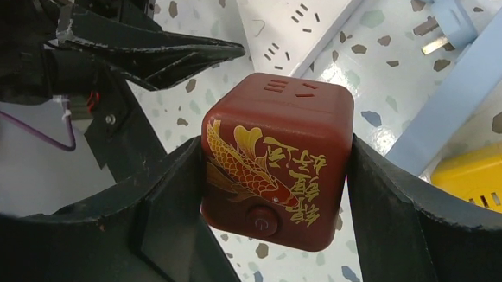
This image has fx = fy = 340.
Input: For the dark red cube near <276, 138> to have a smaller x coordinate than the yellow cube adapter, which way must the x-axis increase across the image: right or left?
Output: right
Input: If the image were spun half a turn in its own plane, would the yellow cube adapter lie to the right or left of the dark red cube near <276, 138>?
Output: left
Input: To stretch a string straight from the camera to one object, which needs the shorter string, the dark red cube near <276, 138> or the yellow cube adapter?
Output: the dark red cube
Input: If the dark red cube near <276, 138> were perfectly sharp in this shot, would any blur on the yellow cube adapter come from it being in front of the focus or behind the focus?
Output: behind the focus
